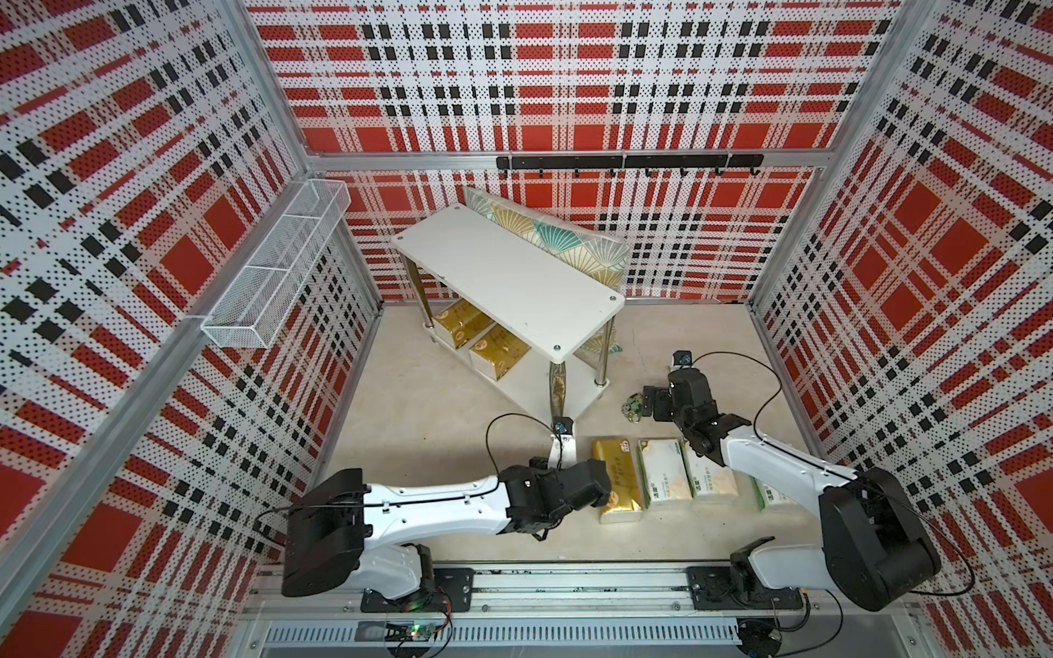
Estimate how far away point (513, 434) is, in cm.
96.6
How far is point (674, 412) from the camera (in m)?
0.776
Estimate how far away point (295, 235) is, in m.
0.842
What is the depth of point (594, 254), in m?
0.821
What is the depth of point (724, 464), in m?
0.630
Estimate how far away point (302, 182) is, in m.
0.883
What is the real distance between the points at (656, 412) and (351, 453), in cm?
69.5
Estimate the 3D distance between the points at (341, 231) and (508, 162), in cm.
48.1
